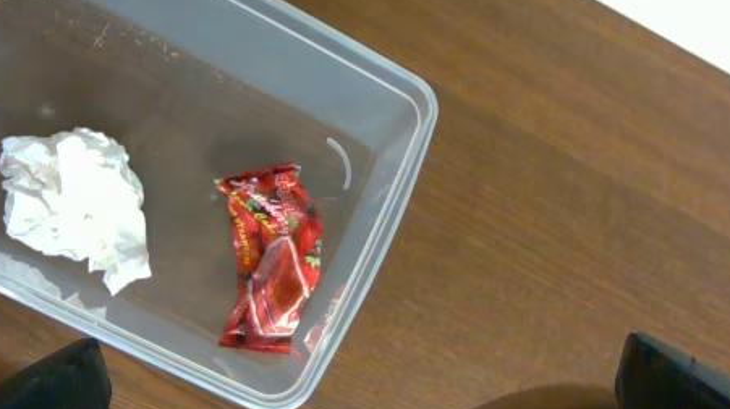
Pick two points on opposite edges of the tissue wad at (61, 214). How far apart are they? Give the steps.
Real size ≈ 8.1 cm
Edge pixels: (5, 220), (140, 206)
Apparent size = √((140 - 5)² + (220 - 206)²) = 136 px
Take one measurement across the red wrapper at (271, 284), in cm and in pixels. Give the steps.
Real size ≈ 10.9 cm
Edge pixels: (269, 169), (273, 351)
Apparent size = √((273 - 269)² + (351 - 169)²) = 182 px
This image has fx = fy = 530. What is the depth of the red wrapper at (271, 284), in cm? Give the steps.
Distance from the camera = focal length · real size / apparent size = 530 · 10.9 / 182 = 31.7 cm
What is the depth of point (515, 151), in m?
0.404
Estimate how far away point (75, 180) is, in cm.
28.2
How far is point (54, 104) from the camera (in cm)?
34.0
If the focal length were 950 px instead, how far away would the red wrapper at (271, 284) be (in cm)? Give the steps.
Distance from the camera = focal length · real size / apparent size = 950 · 10.9 / 182 = 56.9 cm
